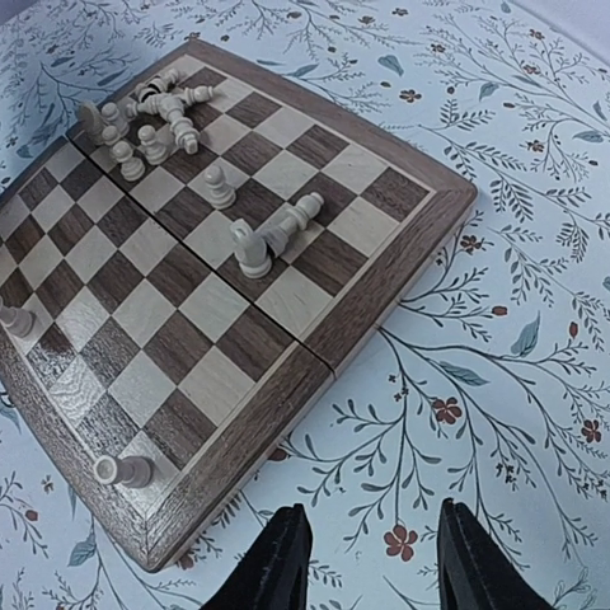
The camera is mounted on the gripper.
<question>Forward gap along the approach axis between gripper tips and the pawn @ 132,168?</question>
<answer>196 millimeters ahead.</answer>
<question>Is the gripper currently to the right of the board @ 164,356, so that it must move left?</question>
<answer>Yes.</answer>
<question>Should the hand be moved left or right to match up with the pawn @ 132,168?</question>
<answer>Left, as far as I can tell.</answer>
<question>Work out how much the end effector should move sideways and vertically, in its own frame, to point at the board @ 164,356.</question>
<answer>Move 105 millimeters to the left and 27 millimeters down.</answer>
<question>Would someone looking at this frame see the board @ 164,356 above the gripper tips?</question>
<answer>Yes.</answer>
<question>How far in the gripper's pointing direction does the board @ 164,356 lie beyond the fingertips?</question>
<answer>Approx. 114 millimeters.</answer>
